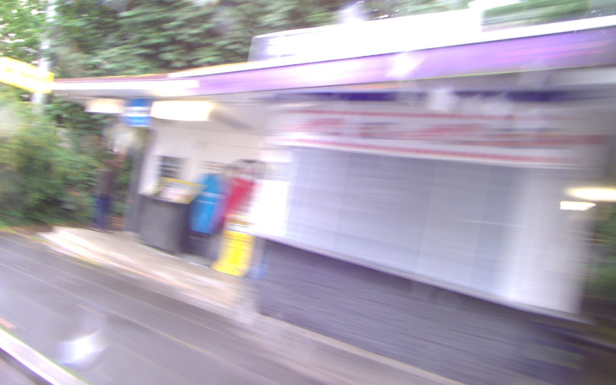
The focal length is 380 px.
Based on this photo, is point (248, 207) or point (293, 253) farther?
point (248, 207)

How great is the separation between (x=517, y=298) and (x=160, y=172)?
8.42 meters

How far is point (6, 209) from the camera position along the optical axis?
30.9ft

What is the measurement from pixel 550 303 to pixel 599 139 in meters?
1.74

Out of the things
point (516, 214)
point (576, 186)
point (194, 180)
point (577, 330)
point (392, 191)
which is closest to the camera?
point (516, 214)

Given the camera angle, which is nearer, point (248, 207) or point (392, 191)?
point (392, 191)

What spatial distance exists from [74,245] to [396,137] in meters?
6.88

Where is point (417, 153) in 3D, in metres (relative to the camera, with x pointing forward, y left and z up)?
(4.20, -1.20, 0.41)

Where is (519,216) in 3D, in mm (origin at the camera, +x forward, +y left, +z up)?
(3614, -2006, -219)

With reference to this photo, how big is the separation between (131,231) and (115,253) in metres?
2.99

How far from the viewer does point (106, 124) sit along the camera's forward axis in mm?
13280

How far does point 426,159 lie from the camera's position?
4176 millimetres

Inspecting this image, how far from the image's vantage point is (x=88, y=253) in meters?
7.28

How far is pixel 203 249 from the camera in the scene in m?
8.39

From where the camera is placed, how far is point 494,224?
146 inches

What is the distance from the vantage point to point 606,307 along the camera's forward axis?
7.54 meters

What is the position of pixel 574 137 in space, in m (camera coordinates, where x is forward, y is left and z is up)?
(3.42, -2.37, 0.47)

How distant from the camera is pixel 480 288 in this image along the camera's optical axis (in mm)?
3688

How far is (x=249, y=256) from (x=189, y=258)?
1313 mm

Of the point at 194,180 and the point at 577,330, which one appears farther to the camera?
the point at 194,180

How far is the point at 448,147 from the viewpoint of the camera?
4052mm

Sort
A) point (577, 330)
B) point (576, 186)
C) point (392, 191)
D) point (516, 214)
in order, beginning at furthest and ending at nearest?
point (577, 330), point (576, 186), point (392, 191), point (516, 214)

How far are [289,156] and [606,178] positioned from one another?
14.4ft
